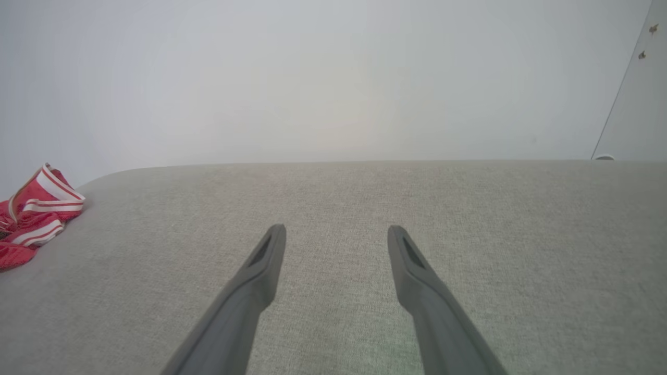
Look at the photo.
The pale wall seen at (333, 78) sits 0.473 meters from the camera.
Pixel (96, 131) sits 0.665 meters from the camera.
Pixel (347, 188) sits 0.294 meters from the camera.
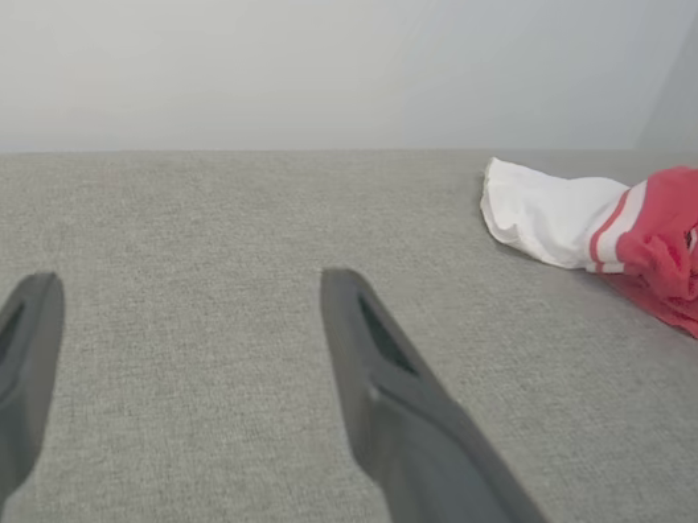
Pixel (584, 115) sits 0.807 meters from the camera.
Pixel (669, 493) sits 0.275 meters from the camera.
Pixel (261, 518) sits 0.222 meters from the camera.
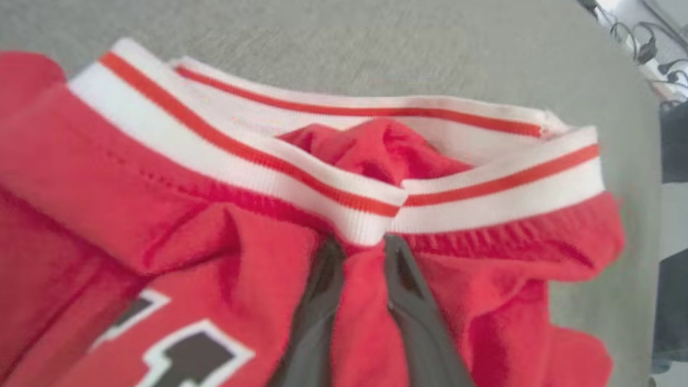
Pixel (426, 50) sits 0.247 meters from the camera.
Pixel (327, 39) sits 0.211 meters from the camera.
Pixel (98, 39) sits 0.159 meters from the camera.
